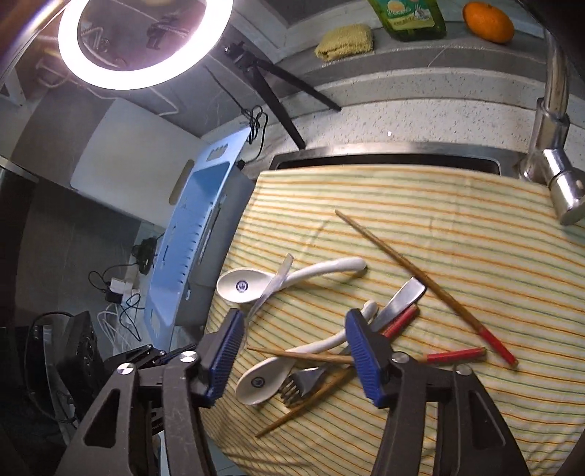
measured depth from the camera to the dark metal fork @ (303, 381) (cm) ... 18
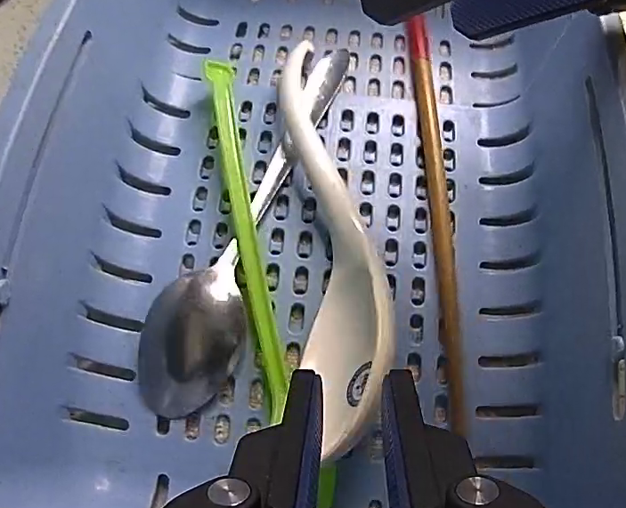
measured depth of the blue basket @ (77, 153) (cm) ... 16
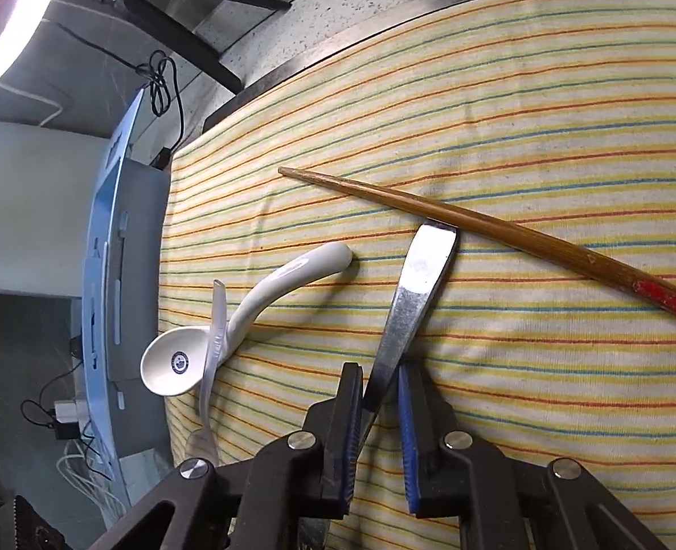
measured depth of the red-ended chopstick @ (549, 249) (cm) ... 9
